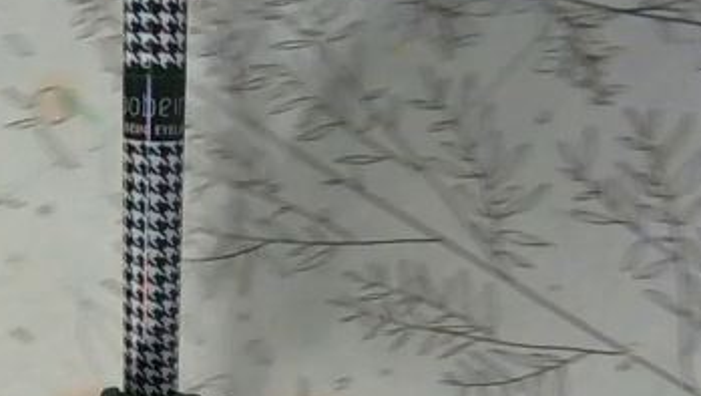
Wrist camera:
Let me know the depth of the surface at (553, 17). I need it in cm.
16.7
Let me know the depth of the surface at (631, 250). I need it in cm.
17.2
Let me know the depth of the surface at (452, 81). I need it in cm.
17.1
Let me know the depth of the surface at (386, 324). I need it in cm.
18.1
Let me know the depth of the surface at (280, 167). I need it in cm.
17.8
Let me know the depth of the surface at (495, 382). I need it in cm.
18.0
